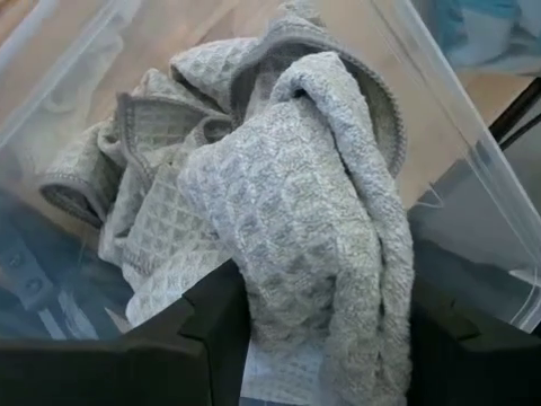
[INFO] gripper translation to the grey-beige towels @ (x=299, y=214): Left 0.6cm, then up 2.7cm, then back 2.3cm
